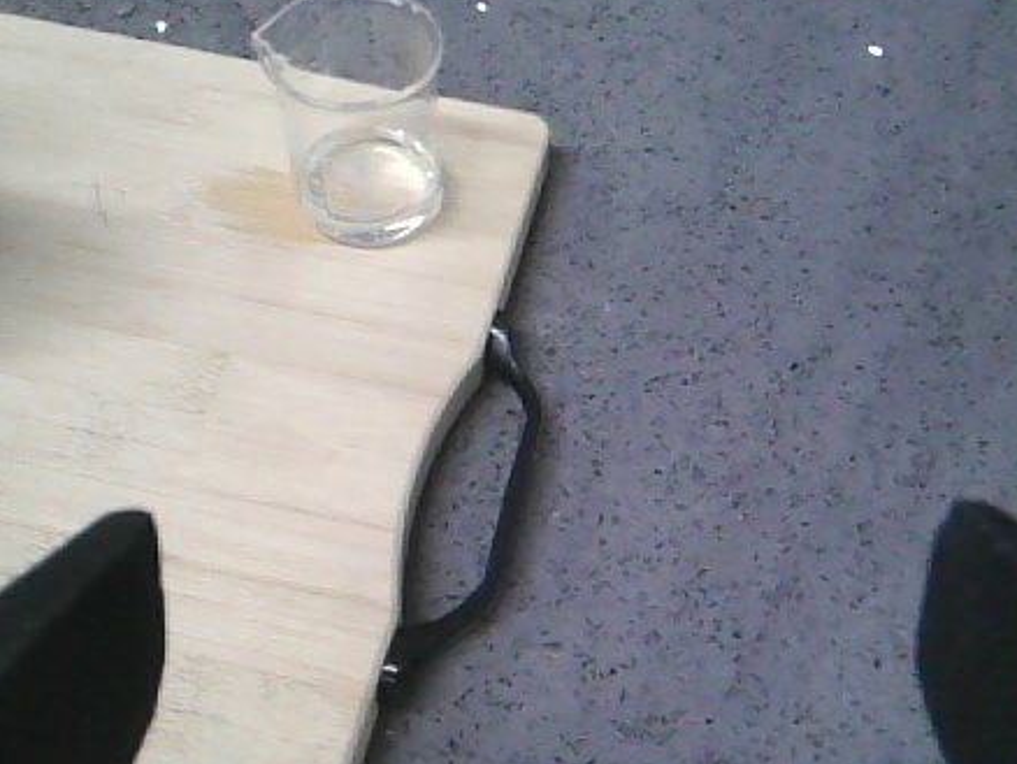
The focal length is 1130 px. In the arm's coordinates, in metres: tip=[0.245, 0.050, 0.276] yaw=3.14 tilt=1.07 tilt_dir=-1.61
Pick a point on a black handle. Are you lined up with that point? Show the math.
Black handle: at (419, 639)
Where the gripper would land if lowered straight down: below the picture
Offset right in the picture ≈ -0.024 m
Offset up in the picture ≈ 0.059 m
Picture right, in the arm's axes = (cos(yaw), sin(yaw)) = (cos(3.14), sin(3.14)) = (-1.000, 0.002)
Picture up, in the arm's axes = (-sin(yaw), cos(yaw)) = (-0.002, -1.000)
Move = offset right * picture right + offset up * picture up = -0.024 * (-1.000, 0.002) + 0.059 * (-0.002, -1.000) = (0.024, -0.059) m
New position = tip + move = (0.245, 0.050) + (0.024, -0.059) = (0.269, -0.009) m
Distance to move = sqrt(0.024^2 + (-0.059)^2) = 0.064 m
Lined up (within 0.02 m)? 0.064 >= 0.02, so no
